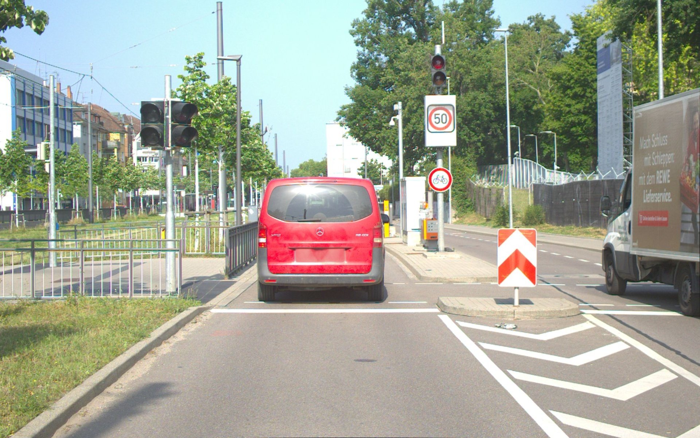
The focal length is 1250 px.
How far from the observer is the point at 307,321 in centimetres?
1573

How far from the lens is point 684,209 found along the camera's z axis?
16817 mm

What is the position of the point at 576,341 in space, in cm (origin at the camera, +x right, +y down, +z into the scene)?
(250, 138, 1361)

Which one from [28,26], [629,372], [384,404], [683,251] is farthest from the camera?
[683,251]

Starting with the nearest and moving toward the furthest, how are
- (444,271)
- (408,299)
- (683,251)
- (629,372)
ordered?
(629,372), (683,251), (408,299), (444,271)

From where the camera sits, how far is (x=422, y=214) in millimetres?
39161

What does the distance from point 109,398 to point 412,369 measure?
9.90 feet

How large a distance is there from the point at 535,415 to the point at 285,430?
1837 millimetres

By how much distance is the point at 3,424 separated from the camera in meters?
7.82

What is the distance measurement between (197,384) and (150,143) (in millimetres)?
10048

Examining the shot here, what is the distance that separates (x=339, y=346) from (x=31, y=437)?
5997 millimetres

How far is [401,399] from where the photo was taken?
959 centimetres

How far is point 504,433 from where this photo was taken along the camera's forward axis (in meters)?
8.27

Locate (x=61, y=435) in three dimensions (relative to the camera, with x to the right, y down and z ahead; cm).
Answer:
(-178, 137, 778)

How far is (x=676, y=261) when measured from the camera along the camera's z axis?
19.0 meters

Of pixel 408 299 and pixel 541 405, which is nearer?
pixel 541 405

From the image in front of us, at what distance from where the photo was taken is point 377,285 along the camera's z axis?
17325 mm

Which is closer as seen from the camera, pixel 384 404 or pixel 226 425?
pixel 226 425

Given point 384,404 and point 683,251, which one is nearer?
point 384,404

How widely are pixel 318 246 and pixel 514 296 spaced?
4143 millimetres

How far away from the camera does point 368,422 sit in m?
8.57

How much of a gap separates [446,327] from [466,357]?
9.73 ft

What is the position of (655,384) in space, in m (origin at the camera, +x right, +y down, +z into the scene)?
(2.57, 1.41, 10.43)
